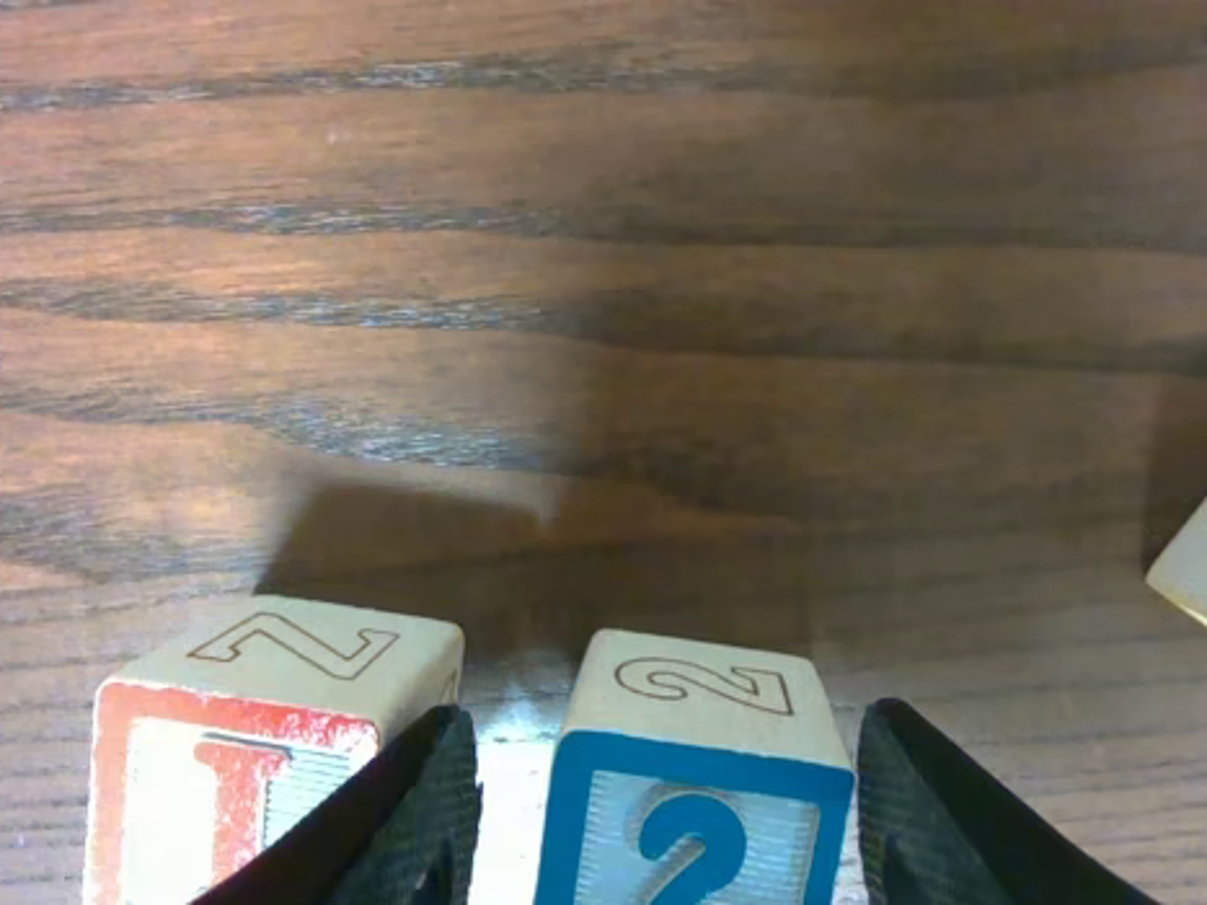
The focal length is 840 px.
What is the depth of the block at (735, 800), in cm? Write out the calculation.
Physical size: about 2.9 cm
Edge pixels: (551, 777), (845, 815)
Size in the image = sqrt((845 - 551)^2 + (815 - 777)^2) = 296 px
Depth = focal length * physical size / size in the image = 840 * 2.9 / 296 = 8.2 cm
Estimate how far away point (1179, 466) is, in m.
0.11
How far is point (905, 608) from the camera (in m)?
0.11
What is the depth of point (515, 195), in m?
0.10
